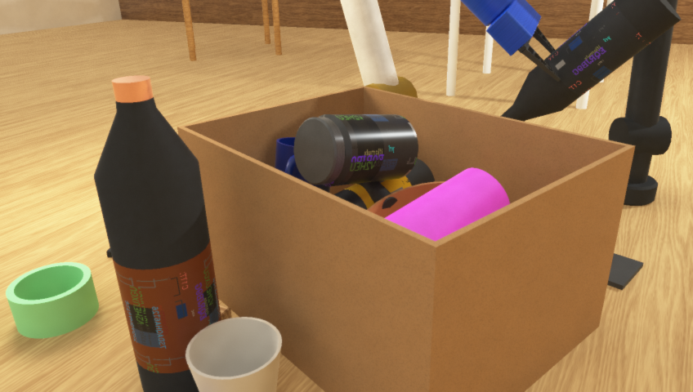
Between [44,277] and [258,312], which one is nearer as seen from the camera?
[258,312]

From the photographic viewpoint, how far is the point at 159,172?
0.444 metres

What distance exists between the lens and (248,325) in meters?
0.529

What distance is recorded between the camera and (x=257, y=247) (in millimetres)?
566

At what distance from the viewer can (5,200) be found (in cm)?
100.7

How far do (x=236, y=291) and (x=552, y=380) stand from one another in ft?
1.186

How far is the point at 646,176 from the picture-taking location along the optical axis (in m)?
0.917

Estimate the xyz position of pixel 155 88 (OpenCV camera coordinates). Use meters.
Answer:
(-0.662, -0.373, 1.871)

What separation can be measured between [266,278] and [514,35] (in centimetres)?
46.8

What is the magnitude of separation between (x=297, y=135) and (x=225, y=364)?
0.812ft

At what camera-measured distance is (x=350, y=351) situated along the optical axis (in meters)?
0.482

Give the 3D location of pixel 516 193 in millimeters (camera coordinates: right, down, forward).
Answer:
(205, -3, 654)

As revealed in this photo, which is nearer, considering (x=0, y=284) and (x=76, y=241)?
(x=0, y=284)

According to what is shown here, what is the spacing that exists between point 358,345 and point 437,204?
141 mm

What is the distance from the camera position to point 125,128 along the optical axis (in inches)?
17.35

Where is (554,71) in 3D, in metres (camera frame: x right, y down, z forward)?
(0.296, -0.177, 0.768)

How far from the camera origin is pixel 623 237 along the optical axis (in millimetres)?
819

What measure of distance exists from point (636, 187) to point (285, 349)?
662 millimetres

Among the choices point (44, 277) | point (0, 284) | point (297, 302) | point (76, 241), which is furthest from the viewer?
point (76, 241)

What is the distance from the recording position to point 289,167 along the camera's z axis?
628 mm

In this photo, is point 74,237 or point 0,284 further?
point 74,237

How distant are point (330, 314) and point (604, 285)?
31.8 cm

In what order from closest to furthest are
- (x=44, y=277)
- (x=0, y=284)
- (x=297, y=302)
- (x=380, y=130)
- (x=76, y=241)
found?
1. (x=297, y=302)
2. (x=380, y=130)
3. (x=44, y=277)
4. (x=0, y=284)
5. (x=76, y=241)
